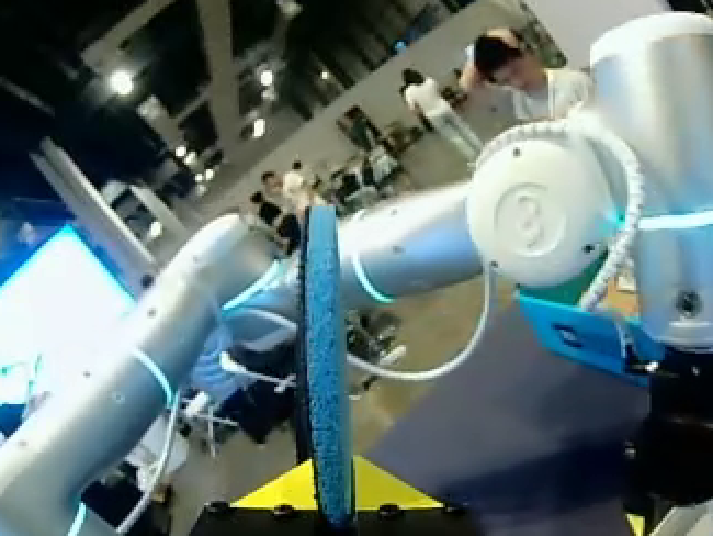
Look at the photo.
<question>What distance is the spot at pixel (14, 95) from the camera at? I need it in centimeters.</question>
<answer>Roughly 425.1 cm</answer>
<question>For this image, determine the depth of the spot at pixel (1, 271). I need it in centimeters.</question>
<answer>Roughly 526.2 cm</answer>
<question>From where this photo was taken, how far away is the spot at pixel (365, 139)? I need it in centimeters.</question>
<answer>Roughly 702.6 cm</answer>
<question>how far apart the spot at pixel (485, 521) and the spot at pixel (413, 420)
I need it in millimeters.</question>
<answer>Roughly 368 mm</answer>
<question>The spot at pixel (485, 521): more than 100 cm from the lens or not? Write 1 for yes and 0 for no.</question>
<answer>0</answer>
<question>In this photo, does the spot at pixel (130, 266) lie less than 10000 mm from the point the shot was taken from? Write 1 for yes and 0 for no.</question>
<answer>1</answer>
